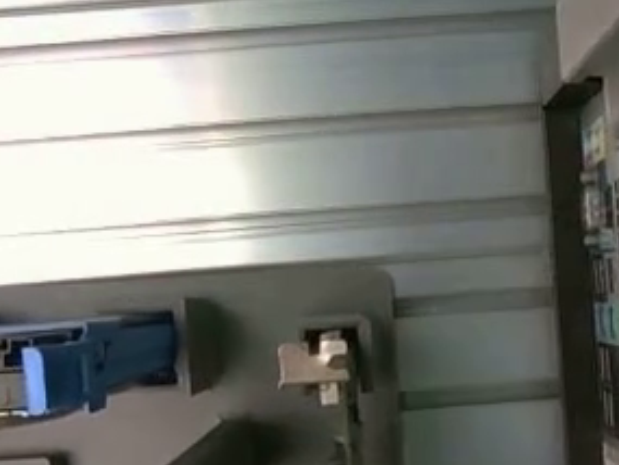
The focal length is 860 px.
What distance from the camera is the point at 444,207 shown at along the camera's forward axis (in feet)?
1.194

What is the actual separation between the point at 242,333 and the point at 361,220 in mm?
70

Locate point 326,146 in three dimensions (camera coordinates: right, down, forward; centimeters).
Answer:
(0.8, -3.6, 37.1)

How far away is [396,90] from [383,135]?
0.020 m

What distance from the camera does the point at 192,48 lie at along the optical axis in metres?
0.379

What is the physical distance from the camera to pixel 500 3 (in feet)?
1.201

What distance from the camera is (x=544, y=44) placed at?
1.132 ft

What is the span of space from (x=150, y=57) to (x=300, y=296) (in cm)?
12.0

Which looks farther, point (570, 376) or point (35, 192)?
point (35, 192)

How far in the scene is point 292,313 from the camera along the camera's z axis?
36.5 cm

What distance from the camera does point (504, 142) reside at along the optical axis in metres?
0.363

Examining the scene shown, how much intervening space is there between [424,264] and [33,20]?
0.196 m

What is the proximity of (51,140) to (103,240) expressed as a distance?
48 mm

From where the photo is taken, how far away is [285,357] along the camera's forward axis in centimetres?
24.2

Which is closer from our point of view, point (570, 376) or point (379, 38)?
point (570, 376)

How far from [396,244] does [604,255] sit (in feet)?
0.291

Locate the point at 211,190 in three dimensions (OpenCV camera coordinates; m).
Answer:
(-0.041, -0.017, 0.374)

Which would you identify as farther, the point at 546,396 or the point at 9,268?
the point at 9,268

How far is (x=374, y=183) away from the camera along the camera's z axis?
368mm

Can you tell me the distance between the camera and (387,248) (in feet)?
1.200

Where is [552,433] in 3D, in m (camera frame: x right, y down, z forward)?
(0.104, 0.086, 0.352)
